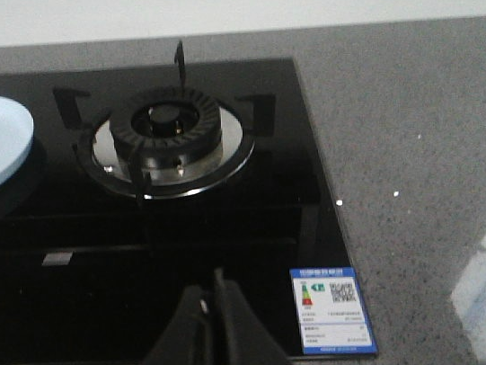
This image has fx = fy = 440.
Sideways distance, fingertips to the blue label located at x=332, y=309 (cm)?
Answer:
8.5 centimetres right
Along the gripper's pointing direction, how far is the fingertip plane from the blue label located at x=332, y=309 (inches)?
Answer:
6.4 inches
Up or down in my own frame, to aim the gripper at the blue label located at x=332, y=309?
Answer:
down
